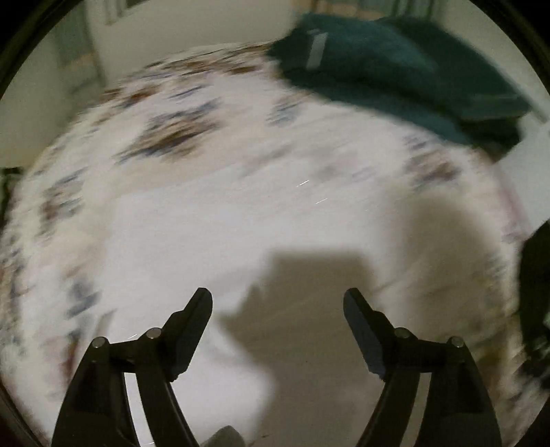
[INFO] the surface at (x=302, y=252) depth from viewpoint (cm): 22.4
[INFO] lens-to-surface at (x=300, y=122) distance (cm): 33.1
[INFO] depth order the surface at (x=230, y=181) vs the surface at (x=413, y=272) - farther: surface at (x=230, y=181)
[INFO] range to the surface at (x=391, y=229) (cm): 23.4
